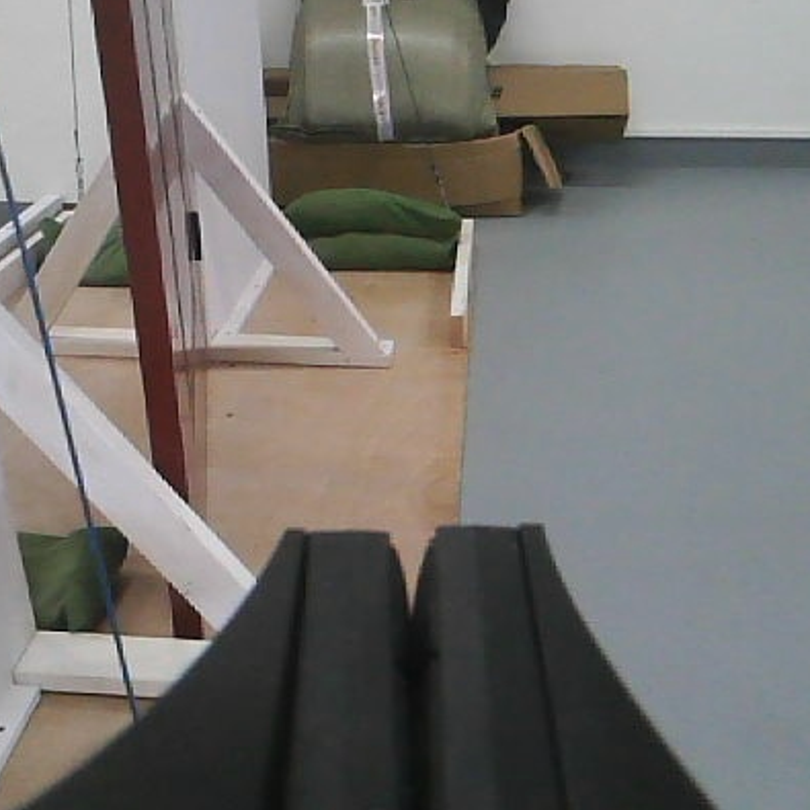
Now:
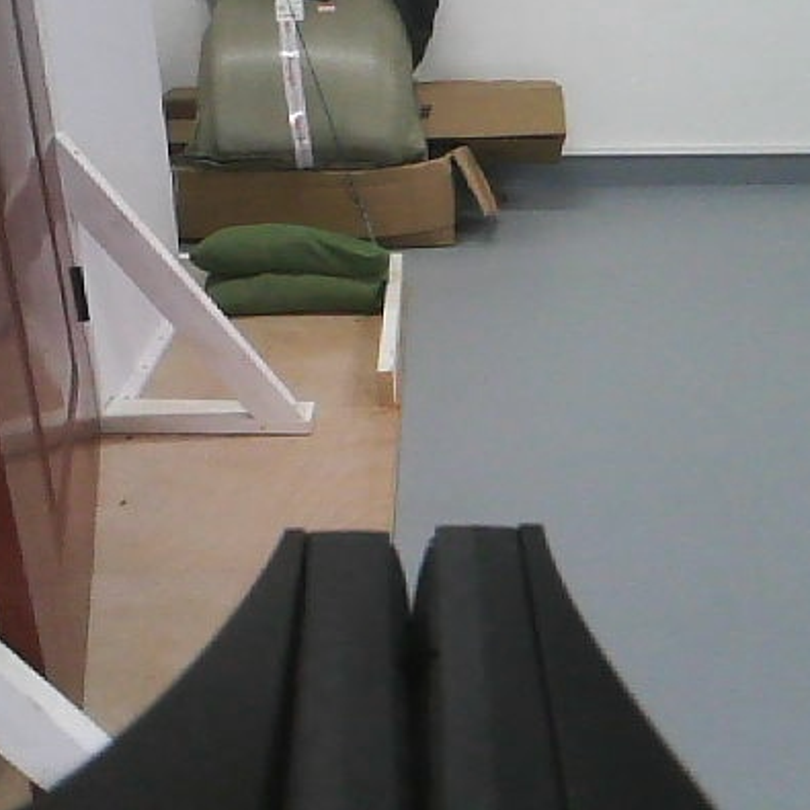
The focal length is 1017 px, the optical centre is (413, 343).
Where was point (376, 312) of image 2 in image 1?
[448, 269]
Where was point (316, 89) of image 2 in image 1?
[401, 68]
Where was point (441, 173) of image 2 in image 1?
[511, 148]
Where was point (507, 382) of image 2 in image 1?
[567, 331]
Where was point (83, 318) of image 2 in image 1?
[196, 258]
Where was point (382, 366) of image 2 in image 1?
[454, 311]
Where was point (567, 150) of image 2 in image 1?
[629, 131]
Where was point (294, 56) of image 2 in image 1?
[379, 38]
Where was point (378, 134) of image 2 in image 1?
[453, 111]
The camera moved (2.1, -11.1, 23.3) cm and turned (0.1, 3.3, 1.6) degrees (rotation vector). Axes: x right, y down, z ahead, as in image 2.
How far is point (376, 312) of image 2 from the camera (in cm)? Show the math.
Same point in image 1: (448, 269)
Lens distortion: small
Without the rotation = (448, 269) rotated by (-0.1, -3.3, -1.6) degrees = (387, 271)
Parallax in y = 271 - 312 = -41 px
Pixels from centre = 271 - 343 = -72 px
Depth = (focal length · move down - pixels from centre · move ahead) / parallax = (1017 · (-11.1) - (-72) · 23.3) / (-41) = (-11288.7 - (-1677.6)) / (-41) = -9611.1 / (-41) = 234.4 cm
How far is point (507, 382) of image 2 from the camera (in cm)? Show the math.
Same point in image 1: (567, 331)
Lens distortion: small
Without the rotation = (567, 331) rotated by (-0.1, -3.3, -1.6) degrees = (507, 329)
Parallax in y = 329 - 382 = -53 px
Pixels from centre = 329 - 343 = -14 px
Depth = (focal length · move down - pixels from centre · move ahead) / parallax = (1017 · (-11.1) - (-14) · 23.3) / (-53) = (-11288.7 - (-326.2)) / (-53) = -10962.5 / (-53) = 206.8 cm
